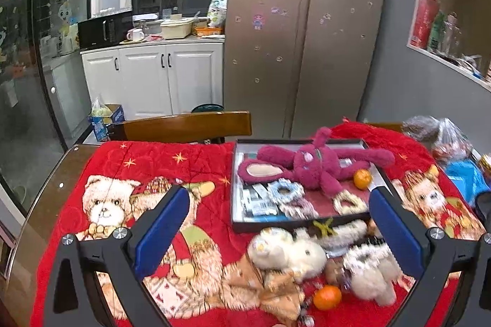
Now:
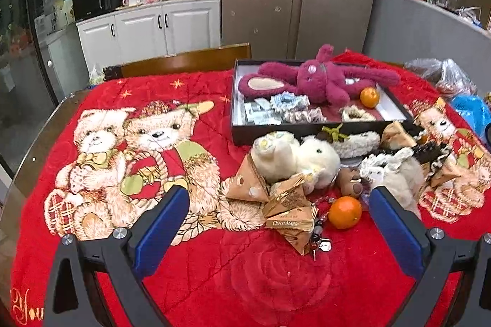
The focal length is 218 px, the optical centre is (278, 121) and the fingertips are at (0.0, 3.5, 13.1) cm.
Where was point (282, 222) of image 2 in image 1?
[274, 307]
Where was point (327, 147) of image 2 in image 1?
[315, 248]
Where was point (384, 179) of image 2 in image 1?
[363, 273]
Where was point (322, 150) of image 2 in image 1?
[310, 251]
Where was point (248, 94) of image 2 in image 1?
[247, 180]
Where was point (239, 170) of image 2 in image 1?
[239, 263]
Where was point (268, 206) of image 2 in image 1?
[263, 293]
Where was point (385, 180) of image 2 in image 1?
[364, 275]
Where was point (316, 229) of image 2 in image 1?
[302, 312]
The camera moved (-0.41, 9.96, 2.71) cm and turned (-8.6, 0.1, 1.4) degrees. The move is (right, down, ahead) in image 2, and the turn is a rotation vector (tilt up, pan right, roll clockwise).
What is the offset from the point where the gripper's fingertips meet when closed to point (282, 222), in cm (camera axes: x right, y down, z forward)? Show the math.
Same point in image 1: (274, 307)
Lens distortion: too large to triangulate
Estimated depth ≈ 20.4 cm
Right of the camera ≈ 0.5 cm
Down from the camera ≈ 10.3 cm
Offset = (right, down, depth) - fingertips = (0.5, 10.3, 20.4) - (0.0, 3.5, 13.1) = (0.5, 6.8, 7.3) cm
If I closed now, would that point be between the fingertips? no
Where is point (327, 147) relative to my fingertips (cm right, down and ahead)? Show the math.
Same point in image 1: (315, 248)
Lens distortion: too large to triangulate
Estimated depth ≈ 24.9 cm
Right of the camera ≈ 5.7 cm
Down from the camera ≈ 3.1 cm
Offset = (right, down, depth) - fingertips = (5.7, 3.1, 24.9) - (0.0, 3.5, 13.1) = (5.7, -0.4, 11.8) cm
If I closed now, would that point be between the fingertips? no
